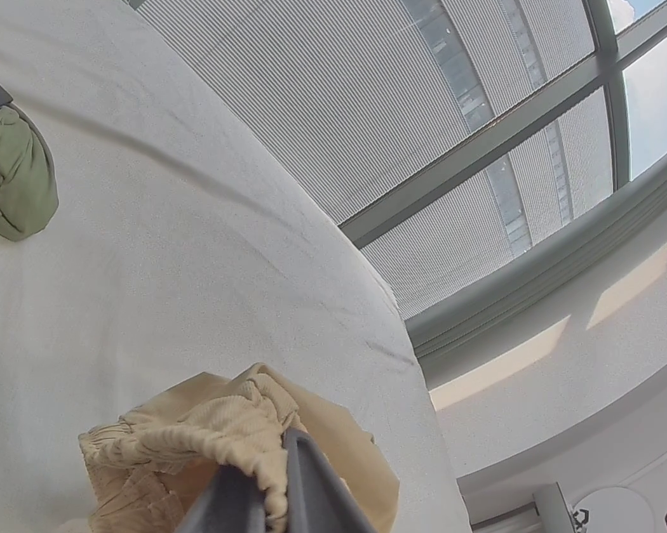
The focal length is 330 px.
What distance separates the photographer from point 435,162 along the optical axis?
4.920ft

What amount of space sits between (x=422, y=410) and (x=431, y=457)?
0.652 ft

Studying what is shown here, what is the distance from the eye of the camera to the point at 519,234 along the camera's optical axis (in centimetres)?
178.9

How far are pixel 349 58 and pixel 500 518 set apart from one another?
293.6 cm

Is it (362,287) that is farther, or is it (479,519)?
(479,519)

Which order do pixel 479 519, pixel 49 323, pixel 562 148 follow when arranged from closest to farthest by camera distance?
pixel 49 323 < pixel 562 148 < pixel 479 519

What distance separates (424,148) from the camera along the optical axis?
1.454 m

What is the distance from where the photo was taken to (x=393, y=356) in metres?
1.069

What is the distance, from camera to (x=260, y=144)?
3.595 feet

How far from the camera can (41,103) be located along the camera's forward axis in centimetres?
27.2

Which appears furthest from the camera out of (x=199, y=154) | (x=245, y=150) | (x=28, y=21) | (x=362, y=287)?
(x=362, y=287)

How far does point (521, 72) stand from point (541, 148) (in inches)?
14.58

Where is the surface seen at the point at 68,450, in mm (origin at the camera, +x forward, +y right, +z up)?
(165, -179, -134)

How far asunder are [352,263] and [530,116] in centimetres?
105.7

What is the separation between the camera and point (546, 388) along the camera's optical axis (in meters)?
1.734

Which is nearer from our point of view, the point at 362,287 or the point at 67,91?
the point at 67,91

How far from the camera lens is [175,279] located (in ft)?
1.183

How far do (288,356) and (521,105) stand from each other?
1568 millimetres

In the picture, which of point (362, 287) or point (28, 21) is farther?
point (362, 287)

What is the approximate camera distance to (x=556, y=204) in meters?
1.713

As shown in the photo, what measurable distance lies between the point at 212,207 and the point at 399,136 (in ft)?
3.585

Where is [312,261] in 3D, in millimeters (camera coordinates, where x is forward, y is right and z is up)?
(855, -55, 14)

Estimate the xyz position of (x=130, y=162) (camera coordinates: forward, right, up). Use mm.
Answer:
(388, -276, 146)
